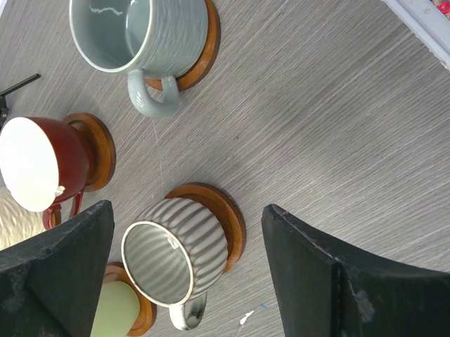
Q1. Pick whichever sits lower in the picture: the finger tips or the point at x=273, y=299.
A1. the point at x=273, y=299

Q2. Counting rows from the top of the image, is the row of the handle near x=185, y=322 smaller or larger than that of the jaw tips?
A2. larger

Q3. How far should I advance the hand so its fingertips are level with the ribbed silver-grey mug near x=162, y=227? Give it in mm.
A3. around 52 millimeters

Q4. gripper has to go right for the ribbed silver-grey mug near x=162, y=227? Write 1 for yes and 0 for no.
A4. 0

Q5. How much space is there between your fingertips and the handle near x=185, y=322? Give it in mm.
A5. around 194 millimeters

